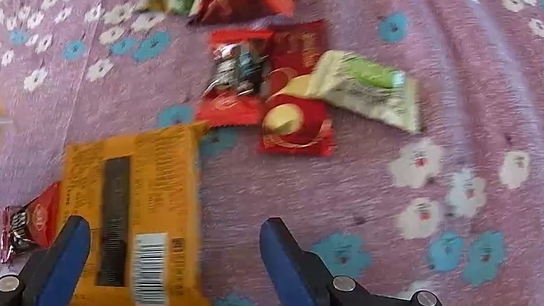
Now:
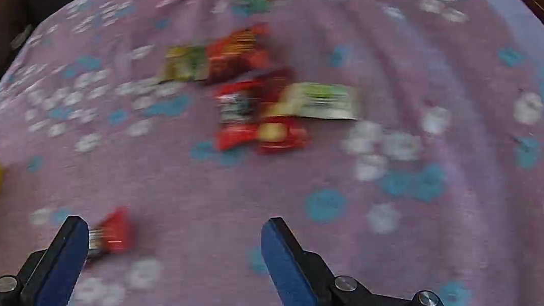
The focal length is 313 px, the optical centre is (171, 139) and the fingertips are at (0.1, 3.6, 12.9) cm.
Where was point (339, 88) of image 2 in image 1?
[393, 73]
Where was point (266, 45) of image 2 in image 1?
out of view
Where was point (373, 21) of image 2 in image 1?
out of view
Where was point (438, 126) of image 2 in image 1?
[515, 177]
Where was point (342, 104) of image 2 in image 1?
[395, 101]
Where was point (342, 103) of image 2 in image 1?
[395, 99]
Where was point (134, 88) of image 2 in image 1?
[103, 15]
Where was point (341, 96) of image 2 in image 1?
[395, 88]
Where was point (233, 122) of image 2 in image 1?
[230, 89]
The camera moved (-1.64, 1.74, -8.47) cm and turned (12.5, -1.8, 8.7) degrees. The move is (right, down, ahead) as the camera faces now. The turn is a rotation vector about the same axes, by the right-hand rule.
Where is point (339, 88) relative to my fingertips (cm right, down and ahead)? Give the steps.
Match in image 1: (393, 73)
Lens distortion: too large to triangulate
Depth by eye: about 20.1 cm
Right of the camera: about 12.2 cm
Down from the camera: about -3.8 cm
From the fingertips = (right, down, depth) - fingertips = (12.2, -3.8, 20.1) - (0.1, 3.6, 12.9) = (12.1, -7.4, 7.2) cm
Would the fingertips close on that exact spot? no
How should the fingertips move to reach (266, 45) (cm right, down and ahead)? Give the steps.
Match in image 1: out of view, so can't triangulate
Depth by eye: about 25.3 cm
Right of the camera: about 8.2 cm
Down from the camera: about -8.2 cm
From the fingertips = (right, down, depth) - fingertips = (8.2, -8.2, 25.3) - (0.1, 3.6, 12.9) = (8.1, -11.8, 12.4) cm
Would the fingertips close on that exact spot? no
